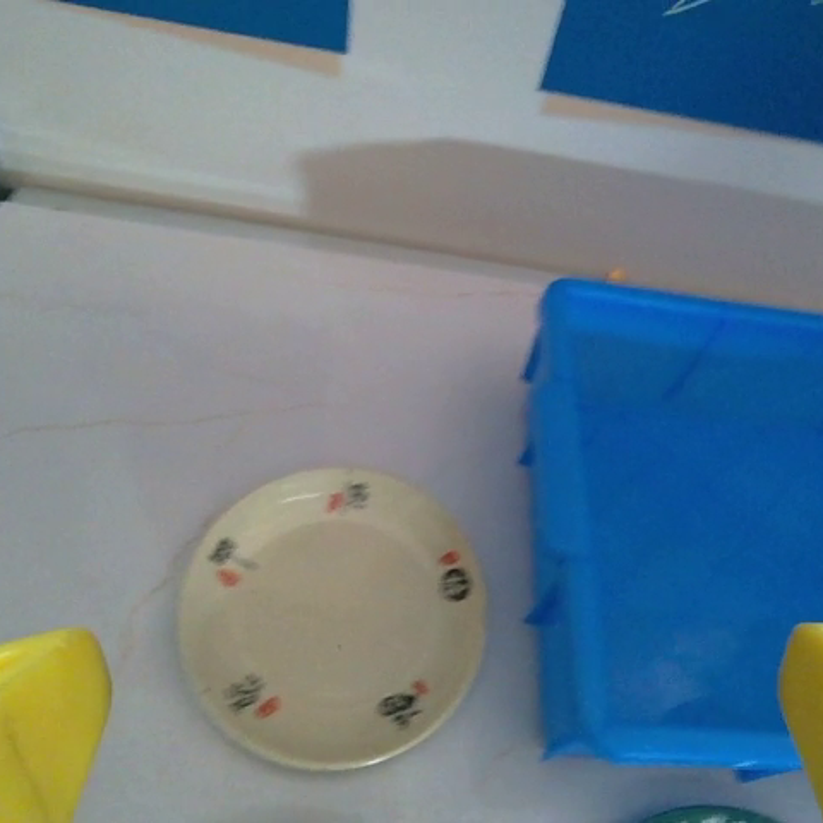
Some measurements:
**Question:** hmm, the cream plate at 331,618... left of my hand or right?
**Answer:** Left for the cream plate at 331,618.

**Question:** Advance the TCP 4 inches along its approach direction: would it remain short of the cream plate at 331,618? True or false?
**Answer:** true

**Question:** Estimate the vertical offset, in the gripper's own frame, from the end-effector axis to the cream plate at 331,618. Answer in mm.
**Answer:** Move 172 millimetres down.

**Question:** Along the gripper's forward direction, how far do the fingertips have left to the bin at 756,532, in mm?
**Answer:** 268 millimetres from the fingertips.

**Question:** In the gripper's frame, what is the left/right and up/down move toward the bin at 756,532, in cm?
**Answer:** It's 19.5 centimetres right and 17.2 centimetres down.

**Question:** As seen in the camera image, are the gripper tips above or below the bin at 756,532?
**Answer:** The gripper tips appear below the bin at 756,532 in the camera image.

